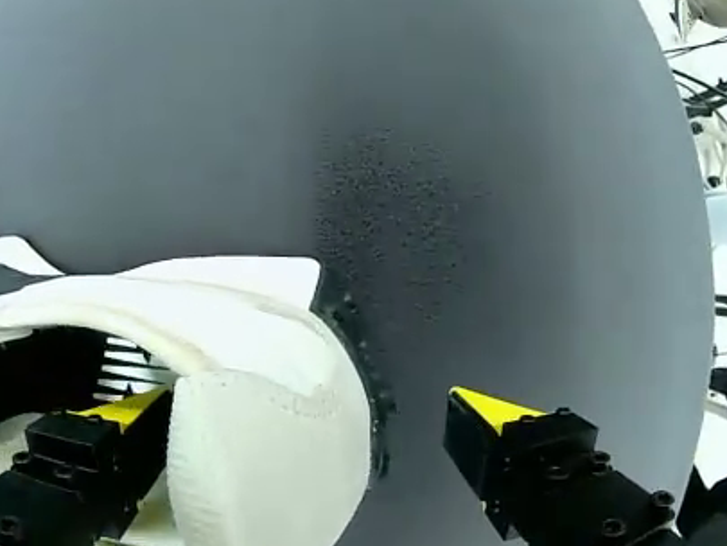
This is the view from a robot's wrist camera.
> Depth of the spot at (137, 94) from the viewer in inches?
about 5.6 inches
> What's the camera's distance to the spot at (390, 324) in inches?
about 6.3 inches
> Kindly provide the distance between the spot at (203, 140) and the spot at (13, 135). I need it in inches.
about 5.0 inches
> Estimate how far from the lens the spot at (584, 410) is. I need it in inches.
about 6.8 inches
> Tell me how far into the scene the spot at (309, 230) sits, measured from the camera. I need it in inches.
about 6.1 inches
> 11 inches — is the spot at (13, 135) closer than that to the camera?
yes
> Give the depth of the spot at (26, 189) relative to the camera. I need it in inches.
about 5.4 inches
